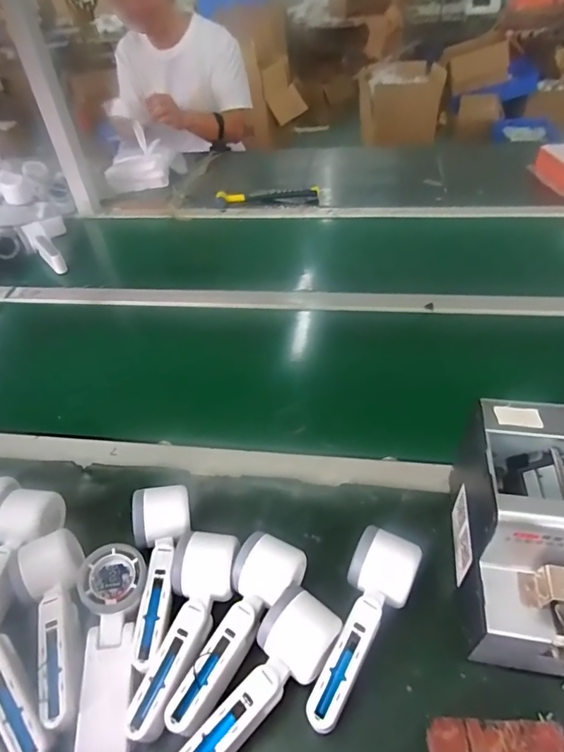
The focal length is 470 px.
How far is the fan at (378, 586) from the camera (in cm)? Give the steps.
Edges: (394, 534), (322, 734)
Real size across the line of sight ≈ 18.1 cm
Size in the image = √((394 - 322)² + (734 - 534)²) = 213 px
Depth = focal length · real size / size in the image = 470 · 18.1 / 213 = 39.9 cm
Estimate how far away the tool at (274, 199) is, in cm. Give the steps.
Edges: (216, 199), (319, 195)
Real size across the line of sight ≈ 24.2 cm
Size in the image = √((319 - 216)² + (199 - 195)²) = 103 px
Depth = focal length · real size / size in the image = 470 · 24.2 / 103 = 110.4 cm
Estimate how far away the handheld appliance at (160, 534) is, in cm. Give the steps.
Edges: (146, 488), (144, 672)
Real size across the line of sight ≈ 17.5 cm
Size in the image = √((146 - 144)² + (672 - 488)²) = 184 px
Depth = focal length · real size / size in the image = 470 · 17.5 / 184 = 44.7 cm
